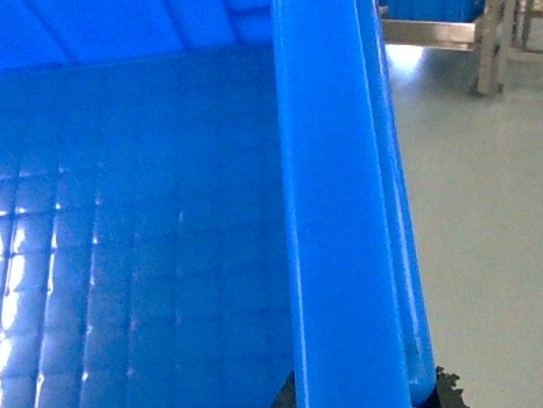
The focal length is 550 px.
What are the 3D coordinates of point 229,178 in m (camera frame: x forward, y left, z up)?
(0.270, 0.020, 0.012)

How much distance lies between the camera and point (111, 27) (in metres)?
0.28

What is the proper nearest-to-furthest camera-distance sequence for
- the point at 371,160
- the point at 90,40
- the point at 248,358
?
the point at 371,160
the point at 248,358
the point at 90,40

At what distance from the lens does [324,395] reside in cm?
7.0

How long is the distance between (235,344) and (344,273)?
16.5 centimetres

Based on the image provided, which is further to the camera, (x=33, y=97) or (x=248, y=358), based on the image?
(x=33, y=97)

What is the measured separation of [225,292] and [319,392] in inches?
6.91

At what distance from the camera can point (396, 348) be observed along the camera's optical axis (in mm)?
73

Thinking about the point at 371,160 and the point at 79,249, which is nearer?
the point at 371,160

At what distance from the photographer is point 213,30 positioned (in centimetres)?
28.0

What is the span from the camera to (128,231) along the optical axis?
268 mm

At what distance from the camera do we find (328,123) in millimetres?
88

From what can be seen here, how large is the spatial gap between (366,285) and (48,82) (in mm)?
280

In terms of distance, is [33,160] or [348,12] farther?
[33,160]

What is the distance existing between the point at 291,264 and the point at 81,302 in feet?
0.66

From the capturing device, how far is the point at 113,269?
0.855 feet

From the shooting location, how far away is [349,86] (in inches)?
3.60

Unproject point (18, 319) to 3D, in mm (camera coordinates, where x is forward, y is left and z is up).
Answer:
(259, 118, -55)

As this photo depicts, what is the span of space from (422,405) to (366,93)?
0.168 ft

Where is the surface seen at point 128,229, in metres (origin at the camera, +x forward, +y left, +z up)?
(0.269, 0.068, -0.013)

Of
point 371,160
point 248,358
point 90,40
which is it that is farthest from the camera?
point 90,40

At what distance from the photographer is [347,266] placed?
78mm
